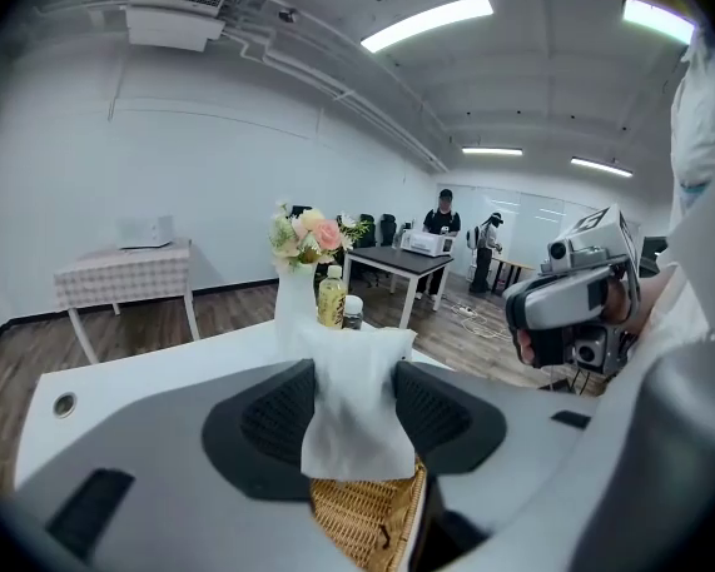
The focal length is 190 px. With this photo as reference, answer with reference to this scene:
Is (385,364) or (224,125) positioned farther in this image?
(224,125)

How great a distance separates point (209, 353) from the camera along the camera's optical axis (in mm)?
360

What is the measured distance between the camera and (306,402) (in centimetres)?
8.9

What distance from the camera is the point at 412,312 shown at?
8.136 feet

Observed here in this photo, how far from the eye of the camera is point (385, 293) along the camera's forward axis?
302.9cm

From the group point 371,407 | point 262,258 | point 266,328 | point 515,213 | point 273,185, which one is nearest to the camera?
point 371,407

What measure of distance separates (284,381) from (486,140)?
232.85 inches

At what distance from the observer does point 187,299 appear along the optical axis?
112.5 cm

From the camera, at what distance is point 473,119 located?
283.9cm

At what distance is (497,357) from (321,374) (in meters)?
2.293

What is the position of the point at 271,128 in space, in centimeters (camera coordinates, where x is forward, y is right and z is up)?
(176.8, -107.5, 194.6)

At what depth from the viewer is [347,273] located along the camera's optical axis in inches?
74.02

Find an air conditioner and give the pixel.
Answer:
[175,13]

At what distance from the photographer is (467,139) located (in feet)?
11.879

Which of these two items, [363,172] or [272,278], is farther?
[363,172]

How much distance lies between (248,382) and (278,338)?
325 millimetres

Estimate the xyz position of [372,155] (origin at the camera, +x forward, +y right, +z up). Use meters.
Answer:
(3.108, 0.293, 2.465)
